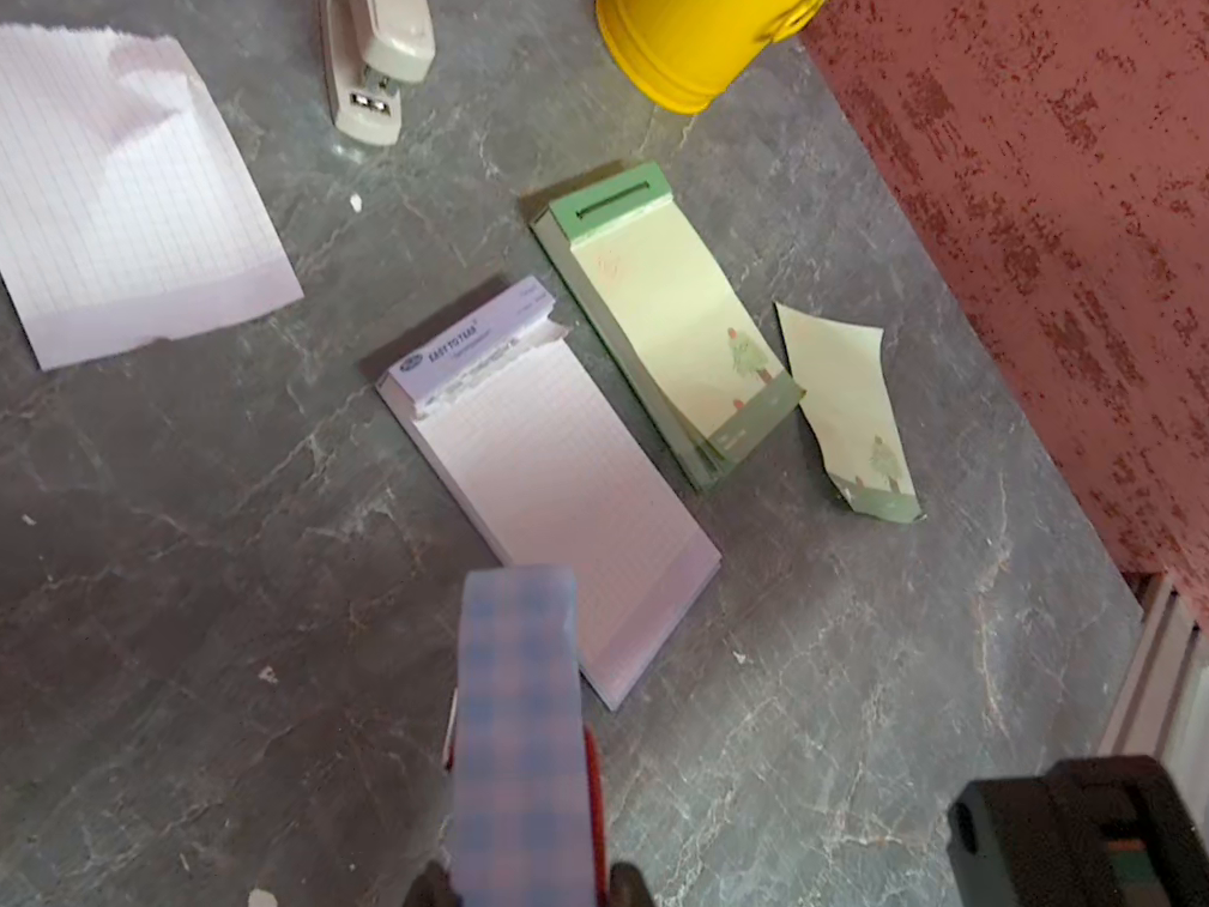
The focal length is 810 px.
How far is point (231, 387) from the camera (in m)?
0.277
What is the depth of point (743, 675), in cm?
35.7
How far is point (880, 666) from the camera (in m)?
0.409
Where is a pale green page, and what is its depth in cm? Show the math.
Pixel: (833, 350)
Edge pixels: (829, 320), (875, 515)
Size in pixels = sqrt((875 - 829)^2 + (515 - 320)^2) = 200 px
Real size: about 11.5 cm
Distance = focal length * real size / size in pixels = 810 * 11.5 / 200 = 46.6 cm
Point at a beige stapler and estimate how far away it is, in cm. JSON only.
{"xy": [378, 35], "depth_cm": 31.2}
